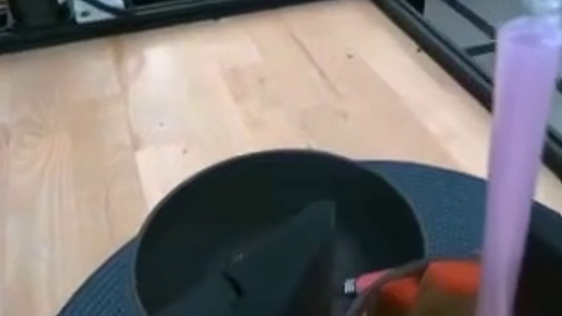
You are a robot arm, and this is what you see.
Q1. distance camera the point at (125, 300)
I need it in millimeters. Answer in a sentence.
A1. The point at (125, 300) lies at roughly 377 mm from the camera.

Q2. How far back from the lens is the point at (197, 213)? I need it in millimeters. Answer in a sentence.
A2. Seen from the camera, the point at (197, 213) lies at a depth of 346 mm.

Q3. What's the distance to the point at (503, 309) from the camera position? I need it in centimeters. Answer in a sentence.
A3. The point at (503, 309) is at a depth of 9.4 cm.

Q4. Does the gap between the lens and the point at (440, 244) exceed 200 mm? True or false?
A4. True.

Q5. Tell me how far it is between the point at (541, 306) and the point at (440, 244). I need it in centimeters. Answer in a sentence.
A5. Measured point to point, the point at (541, 306) and the point at (440, 244) are 31.2 cm apart.

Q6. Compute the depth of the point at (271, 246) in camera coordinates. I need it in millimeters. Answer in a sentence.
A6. The z-distance from the camera to the point at (271, 246) is 85 mm.

